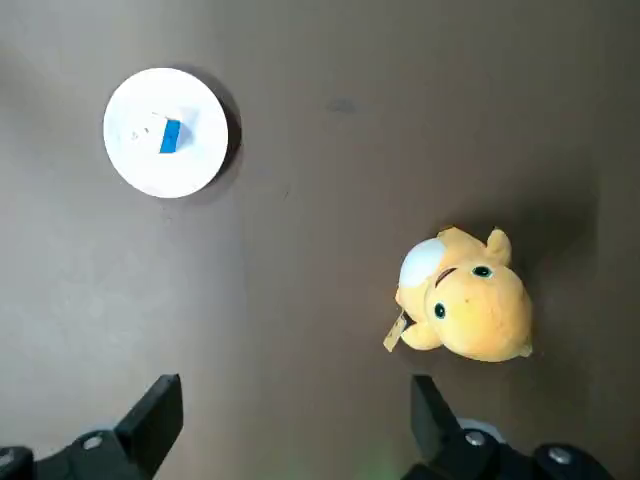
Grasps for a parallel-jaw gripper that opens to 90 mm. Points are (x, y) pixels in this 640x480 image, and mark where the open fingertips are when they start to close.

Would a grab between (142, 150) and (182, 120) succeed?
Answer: Yes

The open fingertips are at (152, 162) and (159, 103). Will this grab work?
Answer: Yes

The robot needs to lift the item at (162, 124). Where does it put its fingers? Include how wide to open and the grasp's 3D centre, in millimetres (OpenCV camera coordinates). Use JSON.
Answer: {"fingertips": [[131, 126], [187, 140]], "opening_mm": 84, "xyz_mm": [-234, -156, 556]}

